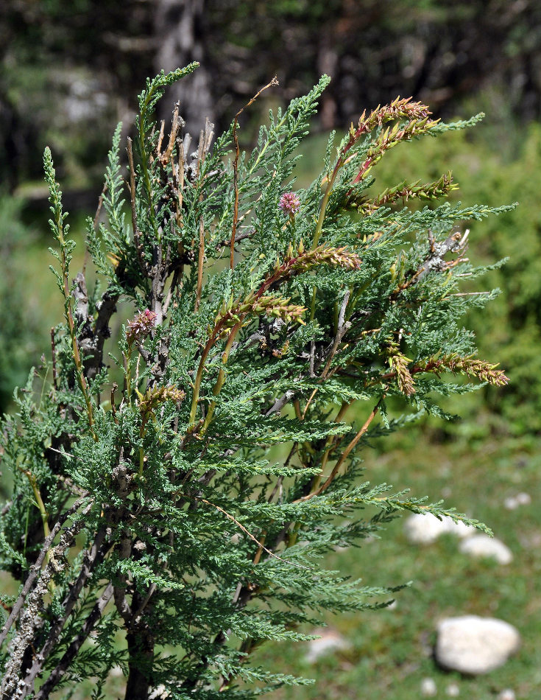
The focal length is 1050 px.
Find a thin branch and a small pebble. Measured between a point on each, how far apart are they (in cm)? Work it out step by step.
Thin branch: at (236, 169), depth ≈ 101.7 cm
Small pebble: at (486, 548), depth ≈ 217.0 cm
Difference in the image plane ≈ 75.3 cm
Depth difference = 217.0 − 101.7 = 115.3 cm
Straight-line distance = √(difference in the image plane² + depth difference²) = √(75.3² + 115.3²) = 137.7 cm
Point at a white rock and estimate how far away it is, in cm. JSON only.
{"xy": [475, 643], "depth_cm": 188.4}
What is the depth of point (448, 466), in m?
2.57
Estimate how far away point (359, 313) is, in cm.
105.9
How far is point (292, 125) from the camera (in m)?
1.02
